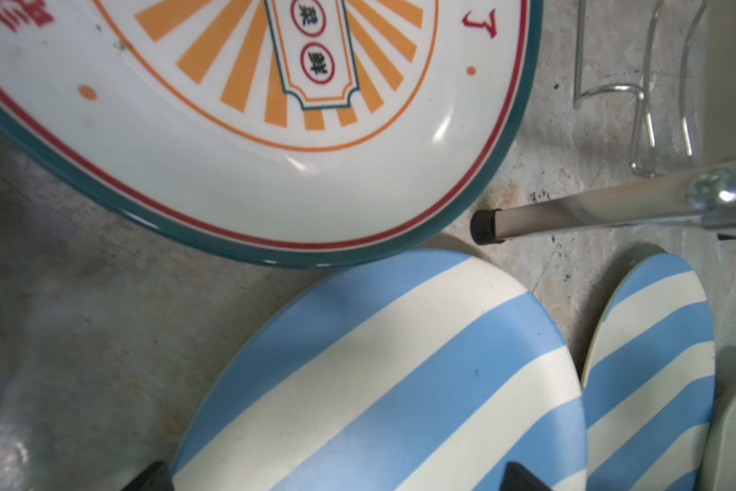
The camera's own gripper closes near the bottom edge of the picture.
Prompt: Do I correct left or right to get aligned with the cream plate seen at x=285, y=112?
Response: Easy: left.

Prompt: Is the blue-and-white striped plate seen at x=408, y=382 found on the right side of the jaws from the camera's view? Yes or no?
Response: Yes.

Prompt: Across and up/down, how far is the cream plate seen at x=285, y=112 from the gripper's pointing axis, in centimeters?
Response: You'd move 1.5 cm to the left and 8.3 cm up.

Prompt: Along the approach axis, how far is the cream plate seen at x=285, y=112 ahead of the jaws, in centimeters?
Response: Looks like 6.3 cm.

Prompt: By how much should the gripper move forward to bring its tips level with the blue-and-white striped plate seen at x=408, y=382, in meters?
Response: 0.047 m ahead.

